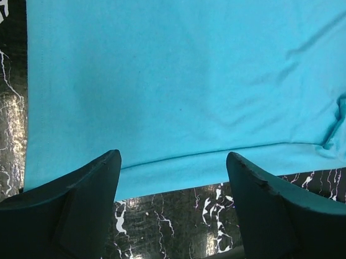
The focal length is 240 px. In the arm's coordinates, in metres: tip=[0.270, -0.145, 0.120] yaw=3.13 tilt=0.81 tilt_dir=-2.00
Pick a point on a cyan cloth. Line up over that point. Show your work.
Cyan cloth: at (182, 67)
Where the gripper would land: (132, 129)
Offset right in the picture: about 0.055 m
Offset up in the picture: about 0.065 m
Picture right, in the arm's axes = (cos(yaw), sin(yaw)) = (cos(3.13), sin(3.13)) = (-1.000, 0.012)
Picture up, in the arm's axes = (-sin(yaw), cos(yaw)) = (-0.012, -1.000)
Move = offset right * picture right + offset up * picture up = 0.055 * (-1.000, 0.012) + 0.065 * (-0.012, -1.000) = (-0.056, -0.064) m
Target = tip + move = (0.270, -0.145) + (-0.056, -0.064) = (0.214, -0.209) m
Distance to move = sqrt((-0.056)^2 + (-0.064)^2) = 0.085 m
Already lined up (within 0.02 m)? 0.085 >= 0.02, so no
